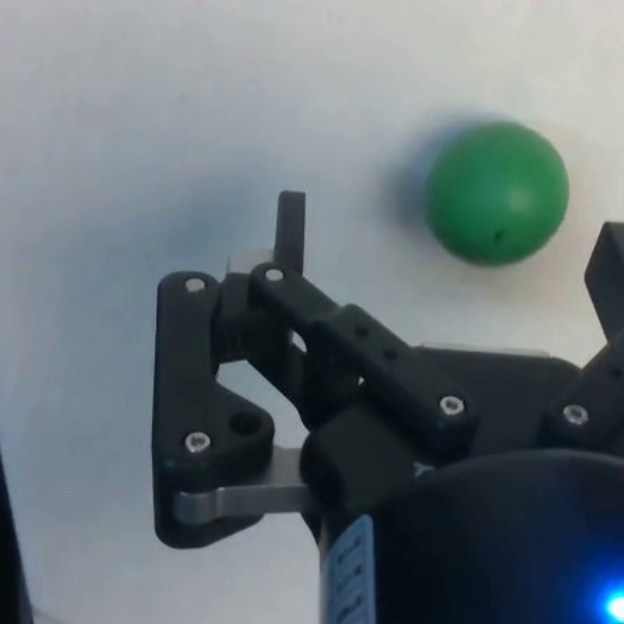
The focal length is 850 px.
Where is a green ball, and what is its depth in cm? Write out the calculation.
Location: (500, 183)
Opposite edges: (426, 193), (567, 193)
Apparent size = 567 - 426 = 141 px
Physical size ~ 4.2 cm
Depth = focal length * physical size / apparent size = 850 * 4.2 / 141 = 25.3 cm
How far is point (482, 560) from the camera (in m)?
0.107
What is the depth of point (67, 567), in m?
0.438
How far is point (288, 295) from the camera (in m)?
0.172
